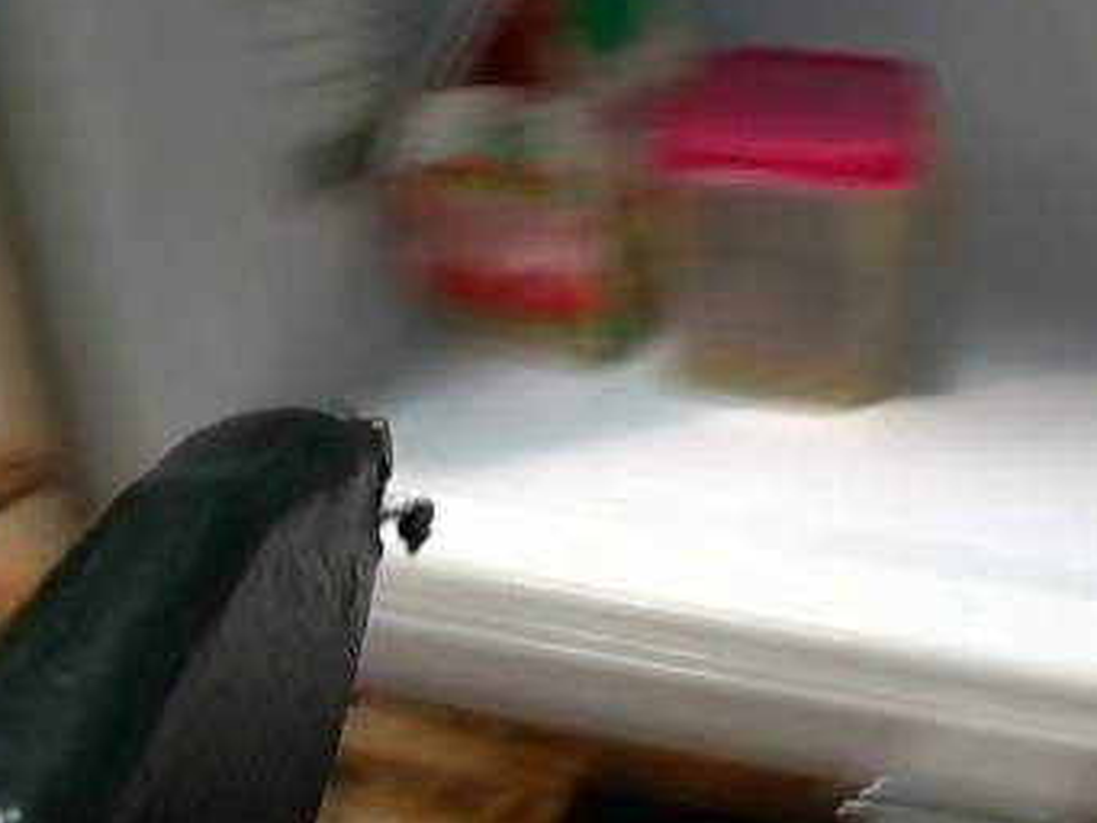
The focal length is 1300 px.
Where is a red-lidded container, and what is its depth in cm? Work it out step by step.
Position in the image: (796, 213)
Endpoints: (667, 225), (931, 225)
Size in the image = 931 - 667 = 264 px
Actual size: about 6.1 cm
Distance = focal length * actual size / size in the image = 1300 * 6.1 / 264 = 30.0 cm
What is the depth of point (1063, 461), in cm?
29.5
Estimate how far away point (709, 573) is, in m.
0.259
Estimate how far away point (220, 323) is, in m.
0.265
